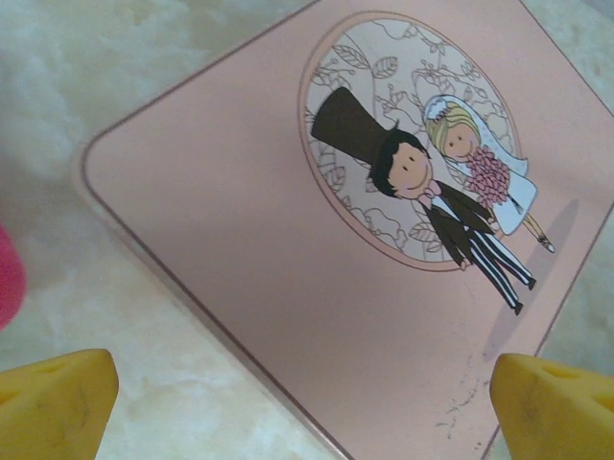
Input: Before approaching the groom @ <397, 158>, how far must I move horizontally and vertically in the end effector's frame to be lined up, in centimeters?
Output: To center the groom @ <397, 158> on the tool axis, the gripper moves 3.9 cm to the right and 3.1 cm up.
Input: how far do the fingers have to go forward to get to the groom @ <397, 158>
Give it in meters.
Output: About 0.085 m.
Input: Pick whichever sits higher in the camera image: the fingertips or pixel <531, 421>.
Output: In the camera image, the fingertips appear higher than pixel <531, 421>.
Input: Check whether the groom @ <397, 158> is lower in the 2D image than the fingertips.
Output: No.
